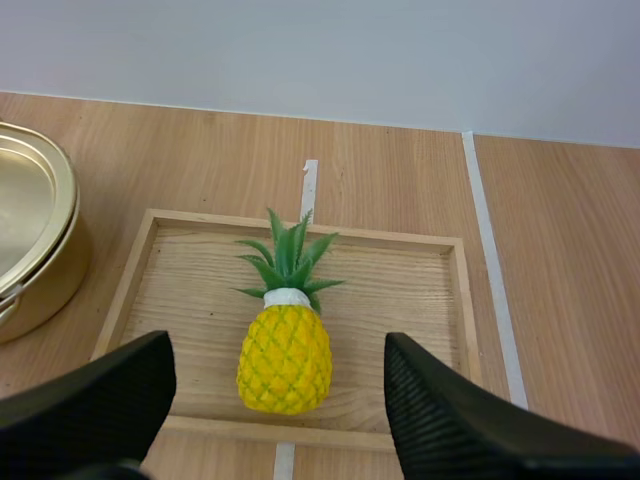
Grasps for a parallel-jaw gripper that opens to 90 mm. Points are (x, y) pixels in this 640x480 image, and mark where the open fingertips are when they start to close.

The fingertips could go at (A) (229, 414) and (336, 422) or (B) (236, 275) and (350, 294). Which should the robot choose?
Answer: B

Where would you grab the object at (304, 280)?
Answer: [[242, 322], [338, 328]]

